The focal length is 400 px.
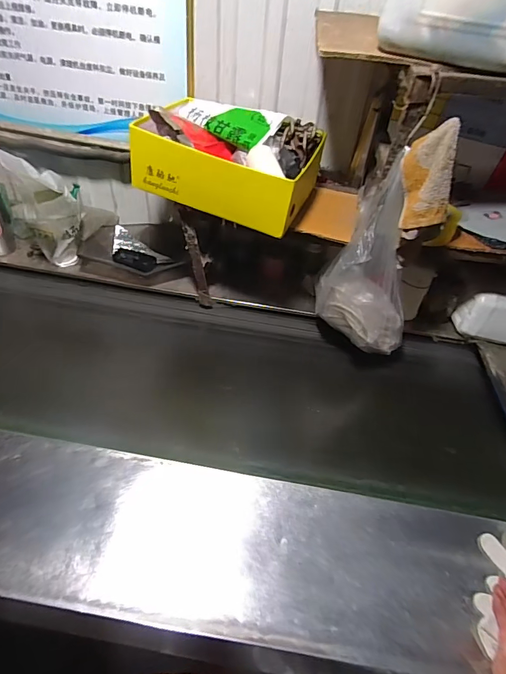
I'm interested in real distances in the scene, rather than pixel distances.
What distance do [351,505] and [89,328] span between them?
2.433 ft

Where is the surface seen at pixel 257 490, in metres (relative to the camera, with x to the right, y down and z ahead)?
(0.008, 0.247, 0.643)

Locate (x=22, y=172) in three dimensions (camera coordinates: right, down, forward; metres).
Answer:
(-0.496, -0.355, 0.865)

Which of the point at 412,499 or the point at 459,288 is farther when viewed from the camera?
the point at 459,288

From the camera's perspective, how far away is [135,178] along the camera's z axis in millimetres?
805

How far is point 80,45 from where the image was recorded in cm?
89.7

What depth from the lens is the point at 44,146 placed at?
3.465 ft

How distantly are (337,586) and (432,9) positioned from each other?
0.819 metres

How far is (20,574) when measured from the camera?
0.529 meters

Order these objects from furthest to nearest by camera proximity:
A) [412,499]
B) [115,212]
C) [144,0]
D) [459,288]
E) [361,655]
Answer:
[115,212] > [459,288] > [144,0] > [412,499] > [361,655]

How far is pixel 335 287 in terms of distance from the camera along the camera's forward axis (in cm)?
86.1

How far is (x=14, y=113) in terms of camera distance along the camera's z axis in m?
1.014

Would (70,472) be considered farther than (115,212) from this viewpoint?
No

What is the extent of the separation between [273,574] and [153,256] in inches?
32.75

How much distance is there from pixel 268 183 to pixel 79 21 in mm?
585

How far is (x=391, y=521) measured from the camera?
642mm

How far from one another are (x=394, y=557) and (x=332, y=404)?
37.0 cm

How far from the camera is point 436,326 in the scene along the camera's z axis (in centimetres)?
104.9

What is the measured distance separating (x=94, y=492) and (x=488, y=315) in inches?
36.99

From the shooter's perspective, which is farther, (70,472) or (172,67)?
(172,67)

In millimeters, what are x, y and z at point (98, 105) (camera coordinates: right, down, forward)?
(-374, -561, 972)

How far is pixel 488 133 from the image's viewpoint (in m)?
0.900

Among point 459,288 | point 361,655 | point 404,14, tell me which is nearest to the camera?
point 361,655
